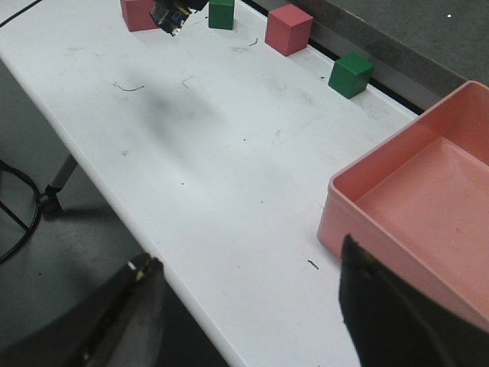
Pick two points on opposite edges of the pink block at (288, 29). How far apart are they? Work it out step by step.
Actual span ≈ 8.0 cm
Edges: (267, 26), (309, 33)
Span in pixels = √((309 - 267)² + (33 - 26)²) = 43 px
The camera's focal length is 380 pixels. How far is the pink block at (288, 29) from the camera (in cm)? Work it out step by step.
Distance = focal length · actual span / span in pixels = 380 · 8.0 / 43 = 70.7 cm
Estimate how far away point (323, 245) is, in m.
0.462
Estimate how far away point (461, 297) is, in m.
0.326
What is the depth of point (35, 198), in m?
1.294
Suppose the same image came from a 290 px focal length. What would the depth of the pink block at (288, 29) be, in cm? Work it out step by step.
Distance = focal length · actual span / span in pixels = 290 · 8.0 / 43 = 54.0 cm
